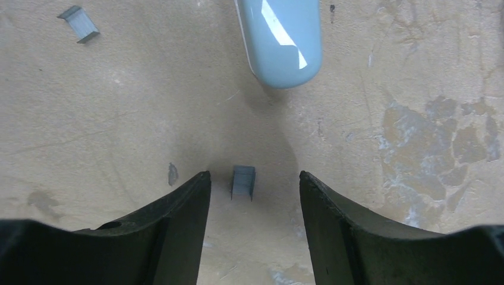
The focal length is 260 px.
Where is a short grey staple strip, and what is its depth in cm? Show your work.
Pixel: (243, 181)
Endpoints: (232, 181), (254, 184)
Apparent size = sqrt((254 - 232)**2 + (184 - 181)**2) = 22 px
Physical size ~ 1.3 cm
Distance = focal length * physical size / apparent size = 260 * 1.3 / 22 = 15.4 cm
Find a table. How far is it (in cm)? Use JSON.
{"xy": [416, 196], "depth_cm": 17.5}
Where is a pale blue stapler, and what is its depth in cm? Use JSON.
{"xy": [279, 38], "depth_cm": 9.5}
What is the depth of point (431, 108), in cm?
15.3
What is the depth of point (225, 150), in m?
0.15
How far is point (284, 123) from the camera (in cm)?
14.8
